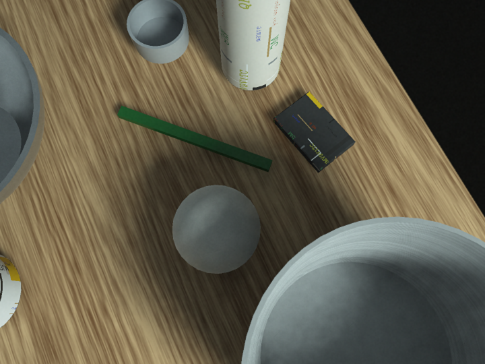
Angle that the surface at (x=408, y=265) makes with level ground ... 83°
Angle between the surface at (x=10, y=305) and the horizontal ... 90°
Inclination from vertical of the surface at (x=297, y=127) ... 90°
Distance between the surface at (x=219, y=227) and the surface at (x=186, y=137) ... 11.1cm
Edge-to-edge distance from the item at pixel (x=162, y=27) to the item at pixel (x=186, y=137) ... 5.1cm
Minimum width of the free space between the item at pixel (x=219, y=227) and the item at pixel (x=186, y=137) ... 3.8cm
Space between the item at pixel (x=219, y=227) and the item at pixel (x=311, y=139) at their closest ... 6.9cm
